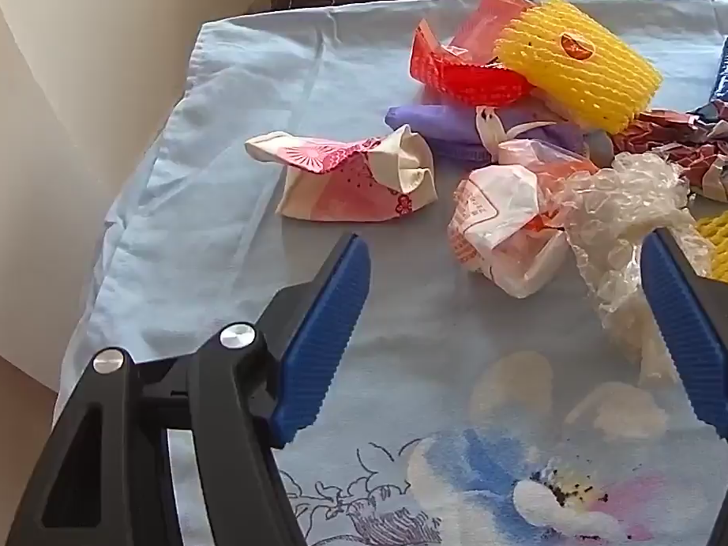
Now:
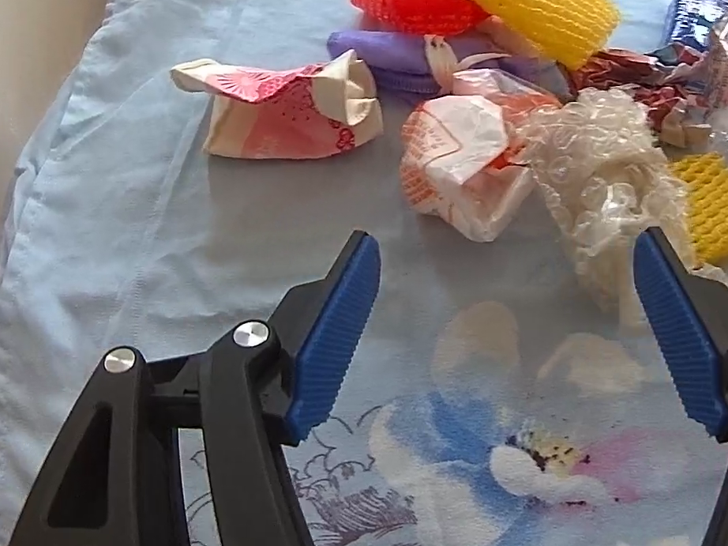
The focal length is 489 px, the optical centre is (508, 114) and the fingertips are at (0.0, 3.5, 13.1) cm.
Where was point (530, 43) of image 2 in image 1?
[573, 111]
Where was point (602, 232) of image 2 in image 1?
[623, 289]
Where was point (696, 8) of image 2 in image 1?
out of view
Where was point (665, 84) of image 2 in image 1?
[706, 141]
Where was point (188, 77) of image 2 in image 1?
[260, 150]
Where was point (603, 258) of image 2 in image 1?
[626, 314]
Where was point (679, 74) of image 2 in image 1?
[720, 131]
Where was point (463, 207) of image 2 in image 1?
[498, 267]
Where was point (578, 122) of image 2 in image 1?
[608, 187]
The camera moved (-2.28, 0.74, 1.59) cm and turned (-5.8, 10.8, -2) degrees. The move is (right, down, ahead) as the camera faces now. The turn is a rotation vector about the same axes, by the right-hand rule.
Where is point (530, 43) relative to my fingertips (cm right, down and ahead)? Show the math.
Same point in image 1: (573, 111)
Lens distortion: small
Corrected for the turn = (573, 111) rotated by (5.8, -10.8, 2) degrees = (481, 62)
Shift in x = 481 − 530 = -49 px
Pixels from centre = 481 − 508 = -27 px
Depth = (focal length × move right − pixels from centre × move ahead) ÷ shift = (489 × (-2.28) − (-27) × 1.59) ÷ (-49) = (-1114.92 − (-42.93)) ÷ (-49) = -1071.99 ÷ (-49) = 21.9 cm
Right of the camera = (x − centre x) × depth ÷ focal length = (530 − 508) × 21.9 ÷ 489 = 1.0 cm
Down from the camera = (y − centre y) × depth ÷ focal length = (43 − 114) × 21.9 ÷ 489 = -3.2 cm
From the fingertips = (right, down, depth) − fingertips = (1.0, -3.2, 21.9) − (0.0, 3.5, 13.1) = (1.0, -6.7, 8.8) cm
If I closed now, would that point be between the fingertips? no
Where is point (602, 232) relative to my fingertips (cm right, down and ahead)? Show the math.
Same point in image 1: (623, 289)
Lens distortion: small
Corrected for the turn = (623, 289) rotated by (5.8, -10.8, 2) degrees = (522, 233)
Shift in x = 522 − 602 = -80 px
Pixels from centre = 522 − 508 = 14 px
Depth = (focal length × move right − pixels from centre × move ahead) ÷ shift = (489 × (-2.28) − 14 × 1.59) ÷ (-80) = (-1114.92 − 22.26) ÷ (-80) = -1137.18 ÷ (-80) = 14.2 cm
Right of the camera = (x − centre x) × depth ÷ focal length = (602 − 508) × 14.2 ÷ 489 = 2.7 cm
Down from the camera = (y − centre y) × depth ÷ focal length = (232 − 114) × 14.2 ÷ 489 = 3.4 cm
From the fingertips = (right, down, depth) − fingertips = (2.7, 3.4, 14.2) − (0.0, 3.5, 13.1) = (2.7, -0.1, 1.1) cm
If I closed now, would that point be between the fingertips? maybe
